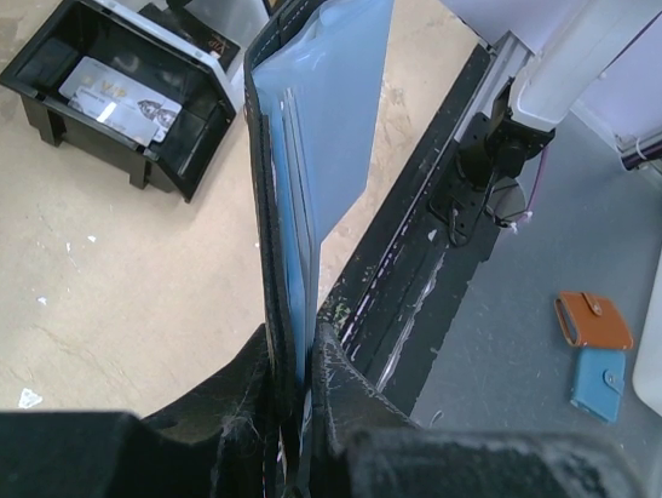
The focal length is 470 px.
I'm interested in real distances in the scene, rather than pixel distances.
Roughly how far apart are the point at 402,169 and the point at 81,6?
1.310ft

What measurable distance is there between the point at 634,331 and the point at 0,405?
80.4cm

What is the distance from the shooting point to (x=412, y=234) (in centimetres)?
60.1

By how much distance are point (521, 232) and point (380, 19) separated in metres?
0.58

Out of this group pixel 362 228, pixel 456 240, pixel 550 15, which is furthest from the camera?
pixel 550 15

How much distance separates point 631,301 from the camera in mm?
726

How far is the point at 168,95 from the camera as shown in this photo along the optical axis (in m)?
0.51

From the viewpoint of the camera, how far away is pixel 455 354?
1.872 ft

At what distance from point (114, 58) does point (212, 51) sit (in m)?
0.11

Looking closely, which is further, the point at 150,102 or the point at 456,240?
the point at 456,240

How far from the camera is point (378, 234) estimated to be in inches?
23.07

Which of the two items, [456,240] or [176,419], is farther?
[456,240]

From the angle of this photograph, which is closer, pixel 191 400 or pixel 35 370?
pixel 191 400

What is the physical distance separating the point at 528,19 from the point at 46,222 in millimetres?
756

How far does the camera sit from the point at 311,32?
133 mm

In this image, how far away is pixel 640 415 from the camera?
0.67 meters

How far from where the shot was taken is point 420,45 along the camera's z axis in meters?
0.71

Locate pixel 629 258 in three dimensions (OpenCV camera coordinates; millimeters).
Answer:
(479, 16, 754)

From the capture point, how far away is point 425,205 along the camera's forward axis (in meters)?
0.62

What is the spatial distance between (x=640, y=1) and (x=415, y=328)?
0.37 metres

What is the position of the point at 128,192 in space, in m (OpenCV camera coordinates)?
(-0.206, -0.058, 0.476)

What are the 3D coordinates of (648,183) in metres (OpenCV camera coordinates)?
(0.560, -0.115, 0.832)

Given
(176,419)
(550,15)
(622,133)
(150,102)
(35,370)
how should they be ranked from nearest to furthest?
(176,419), (35,370), (150,102), (550,15), (622,133)
